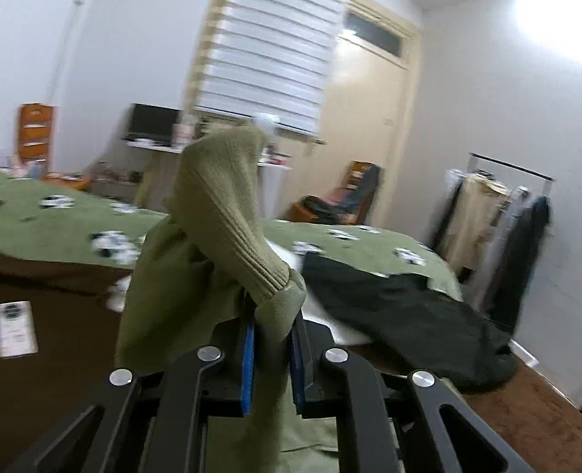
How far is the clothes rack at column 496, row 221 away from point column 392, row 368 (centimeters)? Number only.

117.3

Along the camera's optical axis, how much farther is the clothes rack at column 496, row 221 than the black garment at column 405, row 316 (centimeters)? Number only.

55.6

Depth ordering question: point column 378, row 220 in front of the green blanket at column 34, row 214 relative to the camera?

Nope.

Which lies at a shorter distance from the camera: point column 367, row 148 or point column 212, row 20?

point column 212, row 20

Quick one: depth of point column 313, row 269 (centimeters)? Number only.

71.8

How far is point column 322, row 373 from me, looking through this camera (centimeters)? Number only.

7.2

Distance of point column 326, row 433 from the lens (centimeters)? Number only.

37.2

